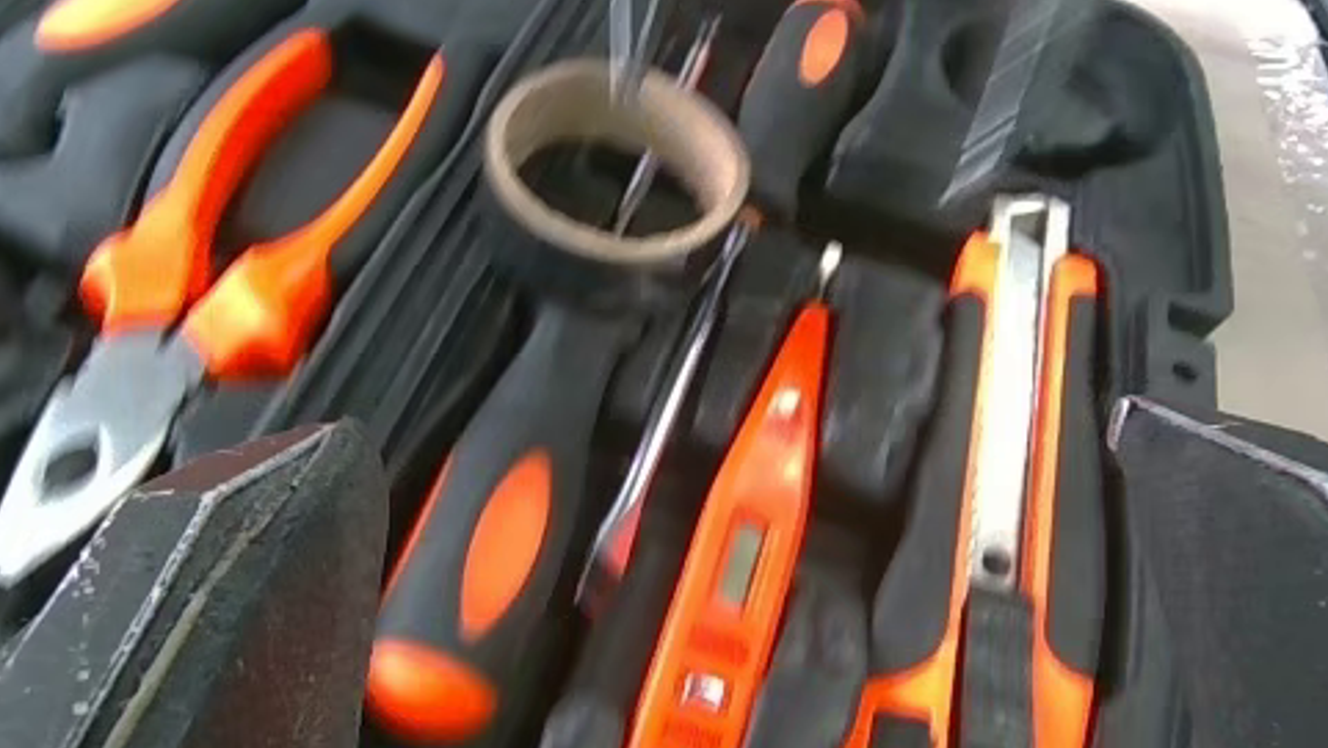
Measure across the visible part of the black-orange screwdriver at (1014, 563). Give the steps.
Real size: about 3.3 cm
Opposite edges: (903, 538), (1102, 583)
Apparent size = sqrt((1102 - 903)^2 + (583 - 538)^2) = 204 px
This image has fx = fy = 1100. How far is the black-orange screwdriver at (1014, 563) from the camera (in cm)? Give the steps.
Distance from the camera = focal length * real size / apparent size = 1100 * 3.3 / 204 = 17.8 cm
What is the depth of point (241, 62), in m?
0.225
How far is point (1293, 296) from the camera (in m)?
0.255
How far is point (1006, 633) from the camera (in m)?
0.174
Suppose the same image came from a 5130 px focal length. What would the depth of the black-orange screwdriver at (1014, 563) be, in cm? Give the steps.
Distance from the camera = focal length * real size / apparent size = 5130 * 3.3 / 204 = 83.0 cm
